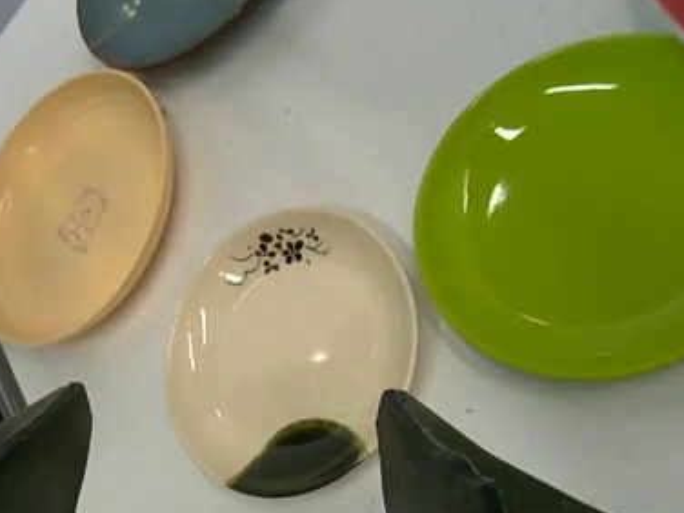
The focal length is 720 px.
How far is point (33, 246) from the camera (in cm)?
52.5
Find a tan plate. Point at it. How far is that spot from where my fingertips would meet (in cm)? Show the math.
Where the fingertips would meet: pixel (232, 405), depth ~ 14.9 cm
Tan plate: pixel (77, 188), depth ~ 51.4 cm
Ahead = object depth - fingertip depth = 51.4 - 14.9 = 36.5 cm
Right of the fingertips ~ -12.8 cm
Down from the fingertips ~ -11.6 cm
Straight-line distance = sqrt(ahead**2 + right**2 + down**2) = sqrt(36.5**2 + (-12.8)**2 + (-11.6)**2) = 40.4 cm
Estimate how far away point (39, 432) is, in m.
0.116
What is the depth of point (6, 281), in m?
0.527
